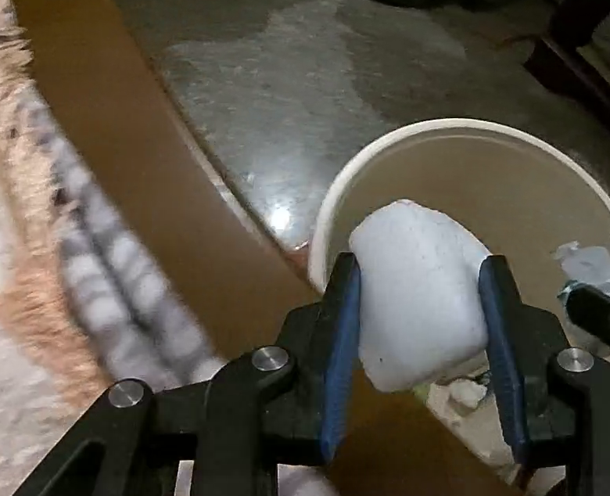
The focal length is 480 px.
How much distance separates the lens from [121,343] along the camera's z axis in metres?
0.169

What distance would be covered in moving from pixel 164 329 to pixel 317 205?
60.4cm

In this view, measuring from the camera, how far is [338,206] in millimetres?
331

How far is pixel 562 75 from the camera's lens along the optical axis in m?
0.894

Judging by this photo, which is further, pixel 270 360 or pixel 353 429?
pixel 353 429

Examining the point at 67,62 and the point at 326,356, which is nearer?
the point at 326,356

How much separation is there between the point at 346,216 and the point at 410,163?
3.11 inches

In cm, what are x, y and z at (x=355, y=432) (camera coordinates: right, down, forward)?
(1.7, 7.6, 18.7)

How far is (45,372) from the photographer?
16.6 centimetres

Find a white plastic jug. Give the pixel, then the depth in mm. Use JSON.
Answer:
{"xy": [418, 293], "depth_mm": 108}

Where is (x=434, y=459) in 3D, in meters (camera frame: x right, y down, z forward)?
(0.049, 0.091, 0.185)

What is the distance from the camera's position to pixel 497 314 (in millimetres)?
93

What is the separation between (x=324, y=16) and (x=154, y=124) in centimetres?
84.0

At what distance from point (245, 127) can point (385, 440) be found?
700 mm

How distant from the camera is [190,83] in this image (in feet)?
2.743

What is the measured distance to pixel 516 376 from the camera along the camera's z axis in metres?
0.076

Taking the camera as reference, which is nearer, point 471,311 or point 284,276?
point 471,311

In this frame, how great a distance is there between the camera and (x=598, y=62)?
2.665 feet
